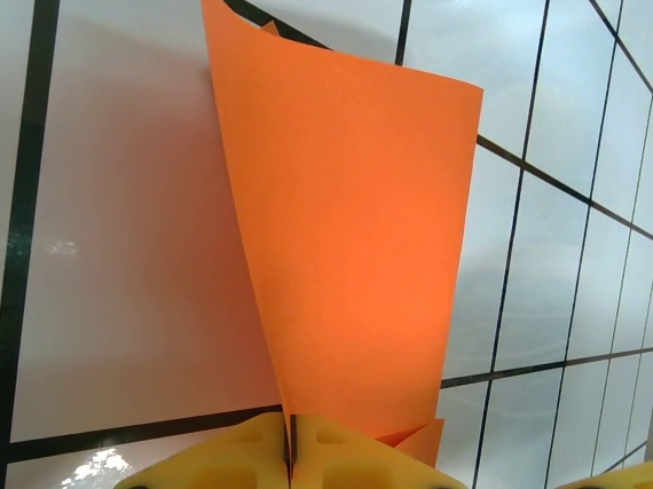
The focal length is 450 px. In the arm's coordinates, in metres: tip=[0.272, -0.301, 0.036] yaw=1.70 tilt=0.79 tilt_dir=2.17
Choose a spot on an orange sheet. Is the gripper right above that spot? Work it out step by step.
Orange sheet: at (348, 149)
Where the gripper would land: (218, 397)
Error right in the image: about 0.033 m
Error up in the image: about 0.063 m
Image right, in the arm's axes = (cos(yaw), sin(yaw)) = (cos(1.70), sin(1.70)) = (-0.129, 0.992)
Image up, in the arm's axes = (-sin(yaw), cos(yaw)) = (-0.992, -0.129)
Move = error right * image right + error up * image up = 0.033 * (-0.129, 0.992) + 0.063 * (-0.992, -0.129) = (-0.067, 0.025) m
New position = tip + move = (0.272, -0.301) + (-0.067, 0.025) = (0.205, -0.276) m
Length of the move = sqrt((-0.067)^2 + 0.025^2) = 0.072 m
Lined up (within 0.02 m)? 0.072 >= 0.02, so no
